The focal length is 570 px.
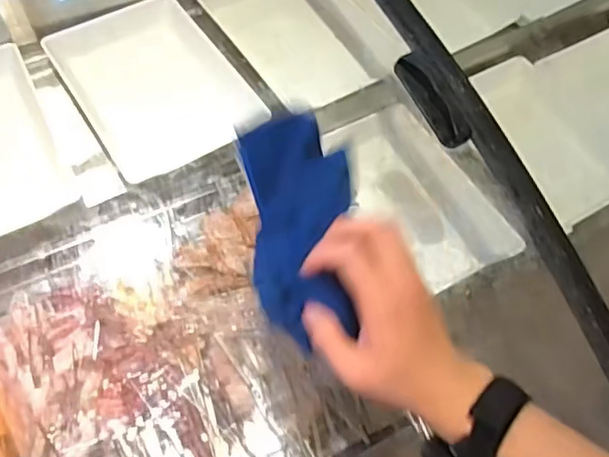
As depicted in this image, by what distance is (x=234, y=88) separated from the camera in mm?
765

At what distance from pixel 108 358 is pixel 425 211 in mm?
480

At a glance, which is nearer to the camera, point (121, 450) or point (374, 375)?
point (374, 375)

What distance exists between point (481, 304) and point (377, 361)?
0.792 ft

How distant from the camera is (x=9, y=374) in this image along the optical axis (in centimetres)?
60.1

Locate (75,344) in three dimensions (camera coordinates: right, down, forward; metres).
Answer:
(-0.244, 0.123, 0.606)

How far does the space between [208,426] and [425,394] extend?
308 millimetres

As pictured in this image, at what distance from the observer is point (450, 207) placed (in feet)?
2.774

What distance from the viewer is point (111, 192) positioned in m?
0.696

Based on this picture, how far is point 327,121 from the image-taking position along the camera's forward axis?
2.606ft

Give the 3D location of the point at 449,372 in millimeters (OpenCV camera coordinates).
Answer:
(98, 96, 397)

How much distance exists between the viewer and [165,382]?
61.6 cm

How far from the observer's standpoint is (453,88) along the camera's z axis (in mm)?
635

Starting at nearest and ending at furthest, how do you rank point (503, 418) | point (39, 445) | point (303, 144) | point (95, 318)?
point (503, 418) < point (303, 144) < point (39, 445) < point (95, 318)

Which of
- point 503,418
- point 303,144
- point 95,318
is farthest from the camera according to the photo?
point 95,318

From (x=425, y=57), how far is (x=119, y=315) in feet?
1.481

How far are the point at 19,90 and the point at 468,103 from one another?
22.68 inches

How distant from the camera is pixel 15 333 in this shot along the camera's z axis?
622 millimetres

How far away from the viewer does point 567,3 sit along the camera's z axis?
3.299 ft

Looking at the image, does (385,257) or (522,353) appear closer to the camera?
(385,257)

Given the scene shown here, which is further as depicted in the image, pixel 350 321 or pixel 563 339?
pixel 563 339

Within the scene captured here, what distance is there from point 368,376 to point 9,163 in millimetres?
550

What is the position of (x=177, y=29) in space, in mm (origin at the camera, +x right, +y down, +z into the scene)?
(-181, -284, 796)
